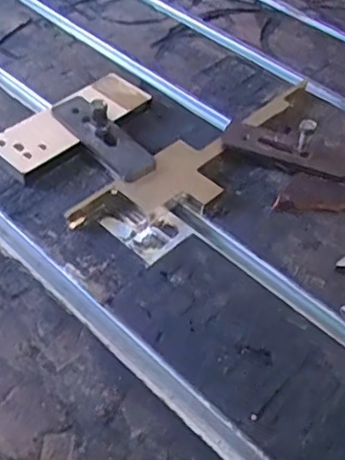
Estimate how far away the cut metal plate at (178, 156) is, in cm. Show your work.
Edges: (65, 214), (303, 101)
Real span ≈ 20.2 cm
Apparent span = √((303 - 65)² + (214 - 101)²) = 263 px
Focal length ≈ 550 px
Distance from the camera = focal length × real span / apparent span = 550 × 20.2 / 263 = 42.2 cm
